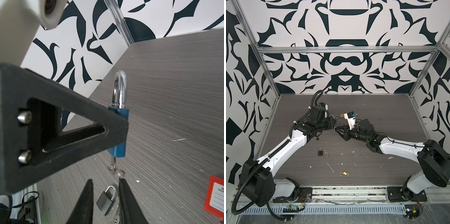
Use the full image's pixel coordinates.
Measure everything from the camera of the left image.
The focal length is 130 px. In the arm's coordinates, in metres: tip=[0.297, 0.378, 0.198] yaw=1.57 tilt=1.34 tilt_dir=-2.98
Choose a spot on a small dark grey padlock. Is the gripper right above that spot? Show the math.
Small dark grey padlock: at (106, 201)
Where the gripper would land: (171, 222)
Offset right in the image: about -0.116 m
Offset up in the image: about 0.041 m
Image right, in the arm's axes = (cos(yaw), sin(yaw)) = (cos(1.57), sin(1.57)) = (0.001, 1.000)
Image up, in the arm's axes = (-sin(yaw), cos(yaw)) = (-1.000, 0.001)
Move = offset right * image right + offset up * image up = -0.116 * (0.001, 1.000) + 0.041 * (-1.000, 0.001) = (-0.041, -0.116) m
Goal = tip + move = (0.297, 0.378) + (-0.041, -0.116) = (0.256, 0.262) m
Length of the move = sqrt((-0.041)^2 + (-0.116)^2) = 0.123 m
Lined up (within 0.02 m)? 0.123 >= 0.02, so no
